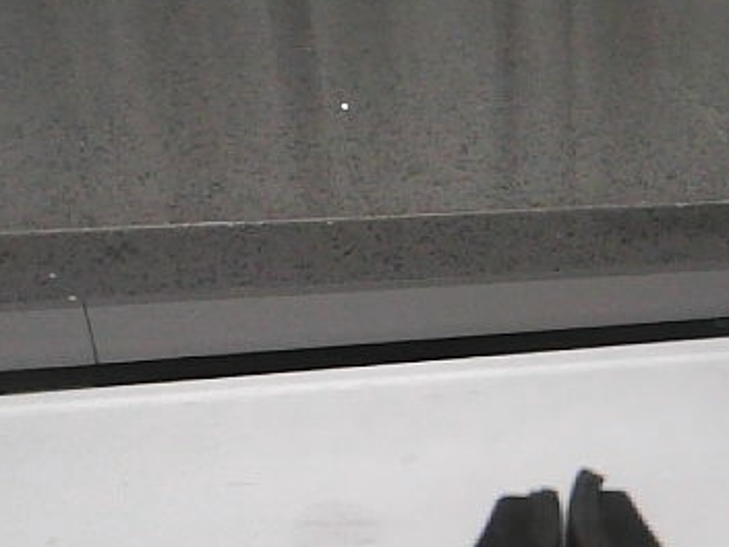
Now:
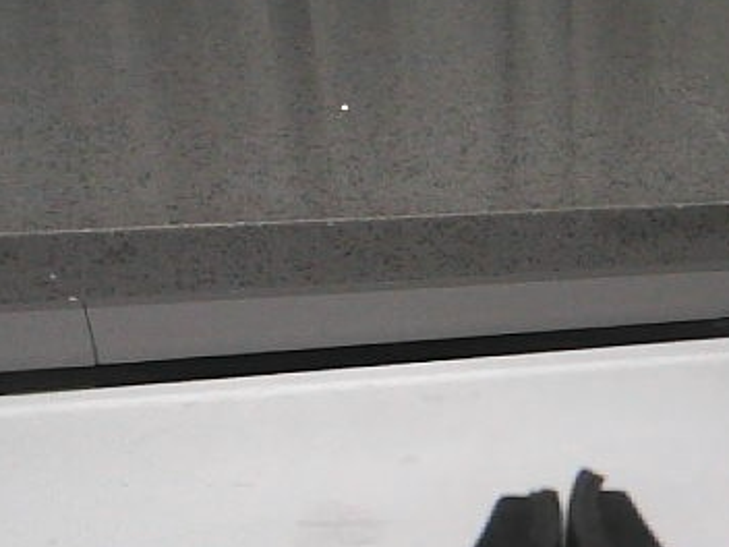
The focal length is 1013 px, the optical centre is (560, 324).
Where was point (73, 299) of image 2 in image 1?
[72, 298]
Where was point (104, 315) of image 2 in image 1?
[104, 315]
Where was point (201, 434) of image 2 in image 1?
[201, 433]
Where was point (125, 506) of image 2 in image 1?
[125, 506]
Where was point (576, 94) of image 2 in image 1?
[577, 93]
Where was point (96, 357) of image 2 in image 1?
[95, 356]
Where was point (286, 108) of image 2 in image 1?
[286, 107]
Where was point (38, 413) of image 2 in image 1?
[37, 412]
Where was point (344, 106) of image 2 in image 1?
[344, 105]
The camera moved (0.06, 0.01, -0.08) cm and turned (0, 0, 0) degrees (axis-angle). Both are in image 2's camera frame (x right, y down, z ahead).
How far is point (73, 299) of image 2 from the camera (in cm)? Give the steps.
Same point in image 1: (72, 298)
Lens distortion: small
Corrected for the turn = (72, 298) rotated by (0, 0, 0) degrees = (72, 298)
Disparity in x = 72 - 73 = -1 px, too small to triangulate
Depth ≈ 52.2 cm
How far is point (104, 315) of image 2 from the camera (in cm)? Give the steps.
Same point in image 1: (104, 315)
Lens distortion: small
Corrected for the turn = (104, 315) rotated by (0, 0, 0) degrees = (104, 315)
Disparity in x = 104 - 104 = 0 px, too small to triangulate
Depth ≈ 53.6 cm
